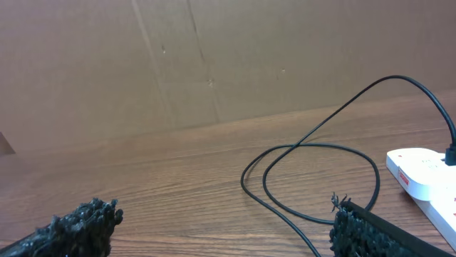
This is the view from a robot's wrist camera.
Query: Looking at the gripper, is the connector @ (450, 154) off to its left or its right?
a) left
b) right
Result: b
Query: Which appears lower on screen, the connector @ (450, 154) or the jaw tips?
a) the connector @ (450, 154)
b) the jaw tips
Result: b
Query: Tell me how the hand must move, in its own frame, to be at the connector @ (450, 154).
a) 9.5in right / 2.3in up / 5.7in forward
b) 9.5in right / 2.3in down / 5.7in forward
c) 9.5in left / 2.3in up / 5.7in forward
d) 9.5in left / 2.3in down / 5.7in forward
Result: b
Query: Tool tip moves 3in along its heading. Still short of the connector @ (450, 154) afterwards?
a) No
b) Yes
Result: b
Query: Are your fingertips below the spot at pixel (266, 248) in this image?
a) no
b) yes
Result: a
